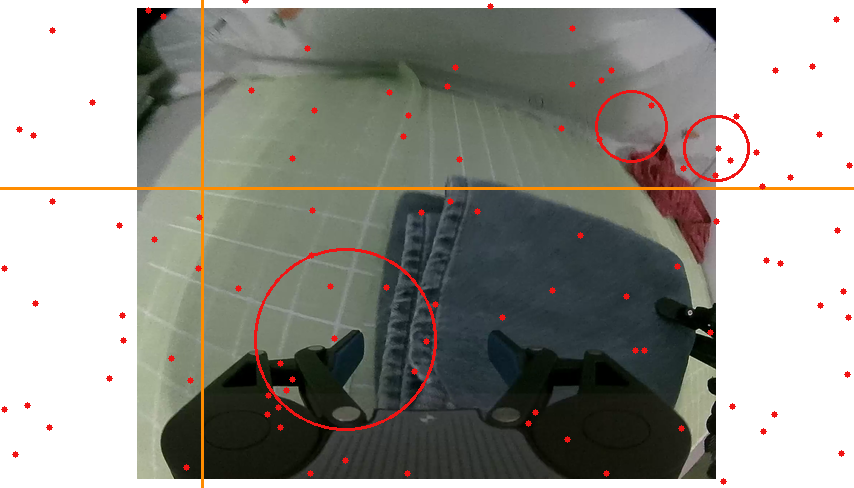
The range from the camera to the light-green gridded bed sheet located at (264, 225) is 0.20 m.
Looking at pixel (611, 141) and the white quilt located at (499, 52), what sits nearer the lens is the white quilt located at (499, 52).
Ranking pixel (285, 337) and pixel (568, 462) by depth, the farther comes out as pixel (285, 337).
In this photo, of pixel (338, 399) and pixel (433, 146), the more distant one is pixel (433, 146).
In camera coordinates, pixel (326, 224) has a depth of 0.22 m.
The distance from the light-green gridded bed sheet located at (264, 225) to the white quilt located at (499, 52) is 0.39 m.
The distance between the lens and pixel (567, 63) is 0.29 m.
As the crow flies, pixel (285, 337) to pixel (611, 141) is 0.64 m.
